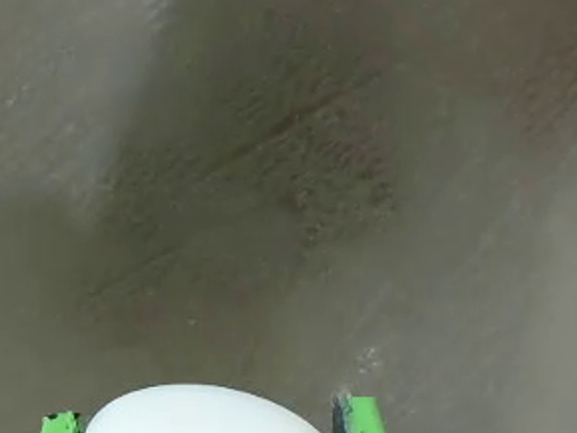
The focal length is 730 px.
viewer distance to the spot at [29, 3] (centimetres) = 16.4
sensor-to-spot at [509, 403] distance (centimetres) = 20.8
the spot at [293, 183] camera distance (centimetres) = 18.2
estimated depth of the spot at [345, 47] (centimetres) = 16.9
d(the spot at [81, 55], the spot at [29, 3]) (centimetres) = 1.8
the spot at [81, 55] depth value (centimetres) = 16.9
the spot at [553, 131] camera distance (centimetres) = 17.7
the spot at [571, 429] range from camera (centimetres) = 21.1
